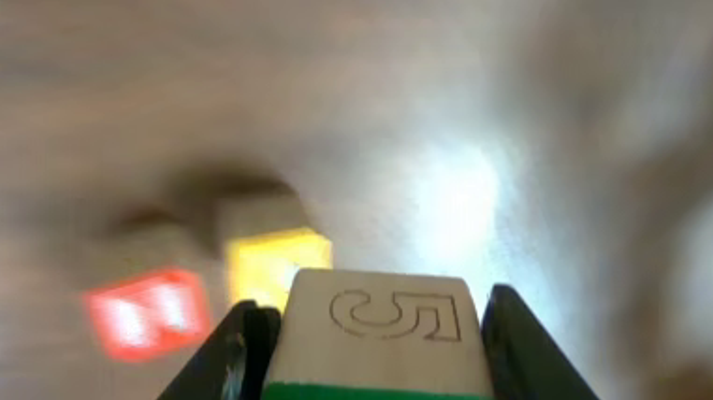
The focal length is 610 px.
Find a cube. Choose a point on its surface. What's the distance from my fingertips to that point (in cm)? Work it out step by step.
Where the fingertips would meet: pixel (353, 331), depth ~ 9.5 cm
Cube: pixel (378, 385), depth ~ 7.6 cm
Ahead = object depth - fingertip depth = 7.6 - 9.5 = -1.9 cm
Right of the fingertips ~ 0.3 cm
Down from the fingertips ~ 0.0 cm
Total distance = sqrt(ahead**2 + right**2 + down**2) = sqrt((-1.9)**2 + 0.3**2 + 0.0**2) = 1.9 cm
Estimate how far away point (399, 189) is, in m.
0.258
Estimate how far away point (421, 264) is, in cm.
27.8
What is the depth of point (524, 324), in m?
0.083
